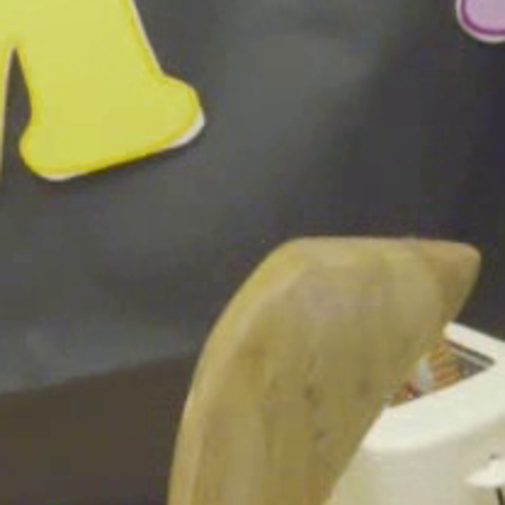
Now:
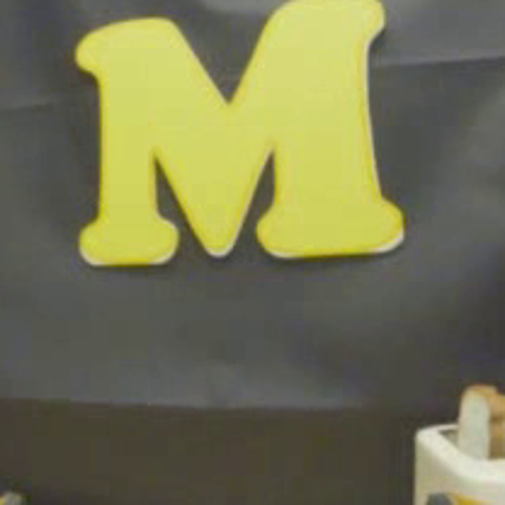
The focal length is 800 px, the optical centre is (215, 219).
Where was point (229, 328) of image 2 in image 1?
[25, 283]
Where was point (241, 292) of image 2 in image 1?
[26, 234]
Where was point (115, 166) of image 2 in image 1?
out of view
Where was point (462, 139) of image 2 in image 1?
out of view
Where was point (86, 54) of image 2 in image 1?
out of view
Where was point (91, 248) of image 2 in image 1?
out of view
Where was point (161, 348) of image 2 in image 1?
out of view
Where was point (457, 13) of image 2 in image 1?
out of view
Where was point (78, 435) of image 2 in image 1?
out of view
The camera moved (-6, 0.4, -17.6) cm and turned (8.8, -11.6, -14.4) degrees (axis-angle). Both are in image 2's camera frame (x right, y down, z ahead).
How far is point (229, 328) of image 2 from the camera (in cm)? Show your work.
Match in image 1: (25, 283)
Lens distortion: too large to triangulate
Depth by eye ≈ 80.7 cm
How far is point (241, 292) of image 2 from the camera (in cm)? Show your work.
Match in image 1: (26, 234)
Lens distortion: too large to triangulate
Depth by eye ≈ 81.1 cm
